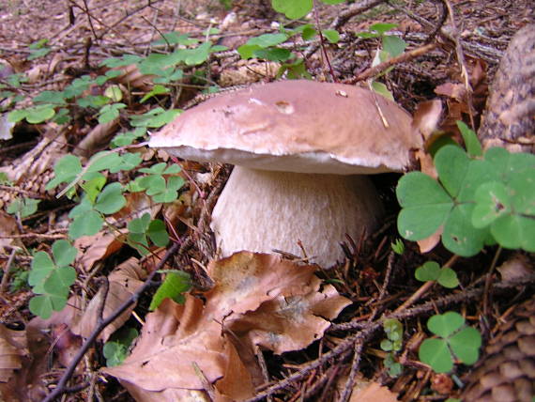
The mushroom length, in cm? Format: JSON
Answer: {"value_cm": 10.7}
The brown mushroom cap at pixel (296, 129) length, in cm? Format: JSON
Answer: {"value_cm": 10.5}
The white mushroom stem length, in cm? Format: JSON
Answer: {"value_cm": 7.9}
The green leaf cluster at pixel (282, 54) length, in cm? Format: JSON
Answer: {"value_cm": 6.2}
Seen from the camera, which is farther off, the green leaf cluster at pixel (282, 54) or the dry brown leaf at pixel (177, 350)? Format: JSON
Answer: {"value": "green leaf cluster"}
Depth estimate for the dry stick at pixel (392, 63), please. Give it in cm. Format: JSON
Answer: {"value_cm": 24.6}
